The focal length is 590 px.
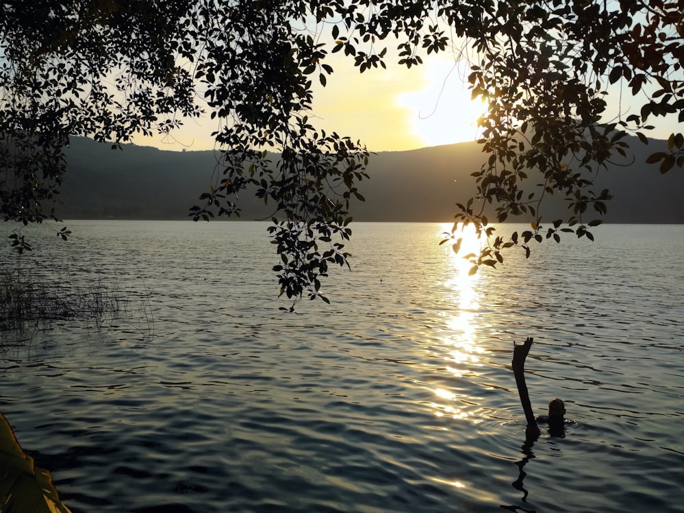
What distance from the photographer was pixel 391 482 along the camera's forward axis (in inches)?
380

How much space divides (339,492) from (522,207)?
515cm

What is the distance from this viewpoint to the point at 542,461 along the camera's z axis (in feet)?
35.9

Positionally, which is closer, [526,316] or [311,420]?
[311,420]

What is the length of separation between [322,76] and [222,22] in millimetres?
3089

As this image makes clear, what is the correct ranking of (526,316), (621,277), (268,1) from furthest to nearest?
(621,277) > (526,316) > (268,1)

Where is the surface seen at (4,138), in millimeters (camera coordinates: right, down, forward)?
(-8559, -3003, 14989)

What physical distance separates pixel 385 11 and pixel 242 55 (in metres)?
2.24

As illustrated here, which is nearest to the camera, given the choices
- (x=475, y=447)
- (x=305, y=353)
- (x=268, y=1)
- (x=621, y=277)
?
(x=268, y=1)

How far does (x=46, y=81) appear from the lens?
14574mm

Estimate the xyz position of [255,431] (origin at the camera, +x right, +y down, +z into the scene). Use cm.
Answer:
(-173, 350, 1185)

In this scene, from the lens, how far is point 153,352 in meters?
18.9

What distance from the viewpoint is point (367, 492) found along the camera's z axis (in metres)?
9.23

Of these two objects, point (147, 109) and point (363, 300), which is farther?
point (363, 300)

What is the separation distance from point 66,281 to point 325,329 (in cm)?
2303

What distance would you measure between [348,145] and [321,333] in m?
14.7

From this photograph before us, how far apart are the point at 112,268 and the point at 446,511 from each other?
153 ft

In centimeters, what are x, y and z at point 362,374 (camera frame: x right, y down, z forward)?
(59, 337, 1691)

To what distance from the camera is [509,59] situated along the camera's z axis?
24.2ft

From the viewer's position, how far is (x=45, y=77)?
14.6m

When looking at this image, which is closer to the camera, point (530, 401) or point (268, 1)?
point (268, 1)

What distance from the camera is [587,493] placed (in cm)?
951

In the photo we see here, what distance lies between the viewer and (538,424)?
42.0 ft
